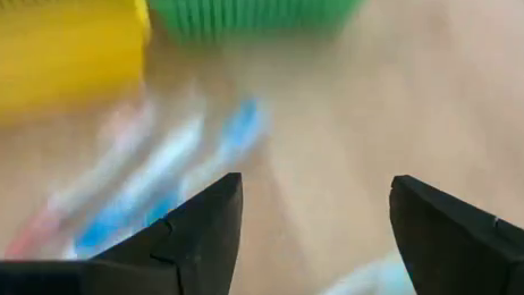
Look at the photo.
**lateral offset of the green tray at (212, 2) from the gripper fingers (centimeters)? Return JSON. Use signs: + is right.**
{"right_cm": -5.0}

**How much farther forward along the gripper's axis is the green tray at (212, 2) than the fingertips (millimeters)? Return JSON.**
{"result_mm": 131}

